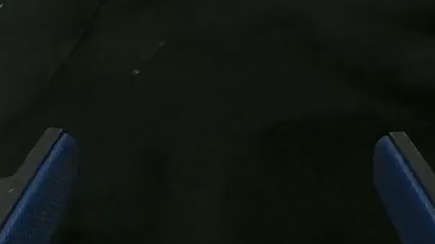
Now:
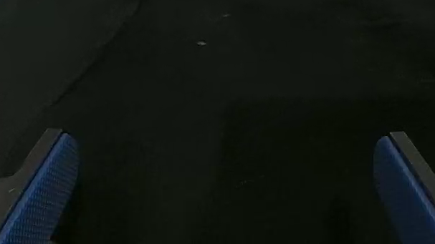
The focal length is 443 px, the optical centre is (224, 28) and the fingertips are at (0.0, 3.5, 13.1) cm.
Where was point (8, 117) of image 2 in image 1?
out of view
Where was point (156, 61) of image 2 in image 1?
[93, 92]
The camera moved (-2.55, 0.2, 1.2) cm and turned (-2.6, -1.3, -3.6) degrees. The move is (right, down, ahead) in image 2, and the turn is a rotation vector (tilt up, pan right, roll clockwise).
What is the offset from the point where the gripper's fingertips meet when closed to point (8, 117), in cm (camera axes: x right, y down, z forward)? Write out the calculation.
Same point in image 1: out of view, so can't triangulate
Estimated depth ≈ 14.9 cm
Right of the camera ≈ -8.1 cm
Down from the camera ≈ 3.4 cm
From the fingertips = (right, down, depth) − fingertips = (-8.1, 3.4, 14.9) − (0.0, 3.5, 13.1) = (-8.1, -0.1, 1.8) cm
Would closing now pinch that exact spot? no
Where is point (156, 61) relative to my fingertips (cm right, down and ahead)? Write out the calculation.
Same point in image 1: (93, 92)
Lens distortion: small
With the camera's turn undone = (93, 92) rotated by (2.6, 1.3, 3.6) degrees = (101, 63)
Disparity in x = 101 − 156 = -55 px
Pixels from centre = 101 − 224 = -123 px
Depth = (focal length × move right − pixels from centre × move ahead) ÷ disparity = (443 × (-2.55) − (-123) × 1.2) ÷ (-55) = (-1129.65 − (-147.6)) ÷ (-55) = -982.05 ÷ (-55) = 17.9 cm
Right of the camera = (x − centre x) × depth ÷ focal length = (156 − 224) × 17.9 ÷ 443 = -2.7 cm
Down from the camera = (y − centre y) × depth ÷ focal length = (61 − 28) × 17.9 ÷ 443 = 1.3 cm
From the fingertips = (right, down, depth) − fingertips = (-2.7, 1.3, 17.9) − (0.0, 3.5, 13.1) = (-2.7, -2.2, 4.8) cm
Would closing now pinch that exact spot? no
